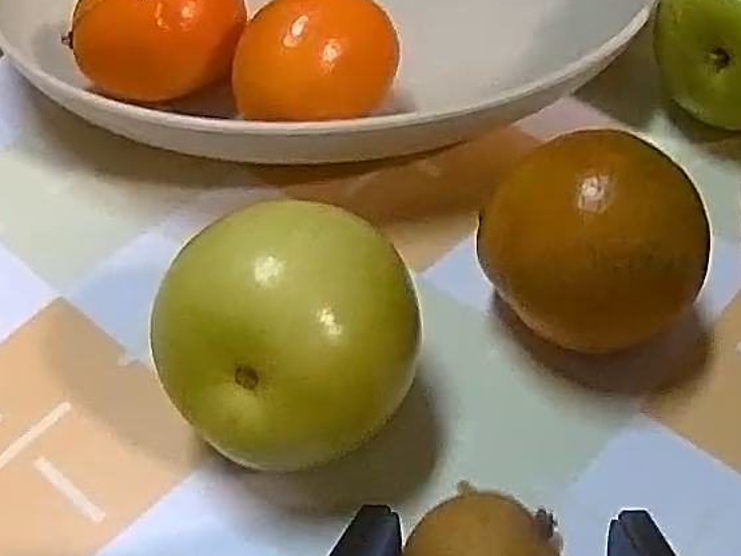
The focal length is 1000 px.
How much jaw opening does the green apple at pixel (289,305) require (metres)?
About 0.046 m
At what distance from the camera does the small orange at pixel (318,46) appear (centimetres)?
About 21.6 cm
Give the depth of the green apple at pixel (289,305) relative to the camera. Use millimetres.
About 157 mm
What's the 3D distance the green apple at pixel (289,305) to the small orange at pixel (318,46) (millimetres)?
About 82 mm
